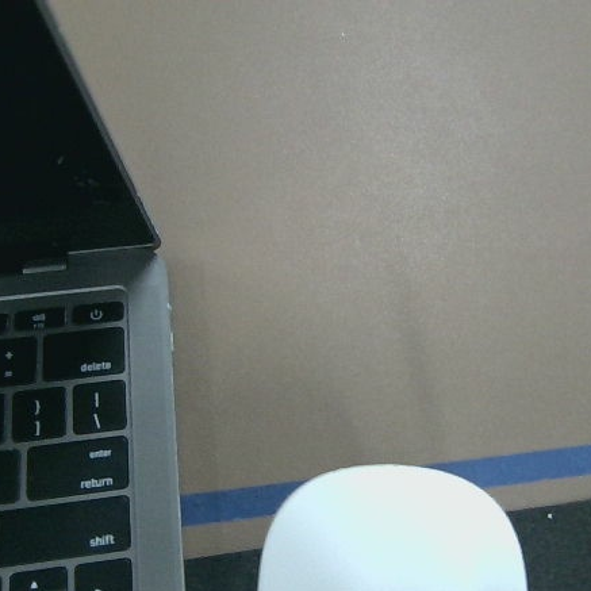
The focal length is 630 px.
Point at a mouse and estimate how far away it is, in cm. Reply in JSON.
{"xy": [386, 555], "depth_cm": 14.8}
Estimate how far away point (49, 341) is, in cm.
21.1
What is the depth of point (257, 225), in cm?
23.6
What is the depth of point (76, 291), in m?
0.217
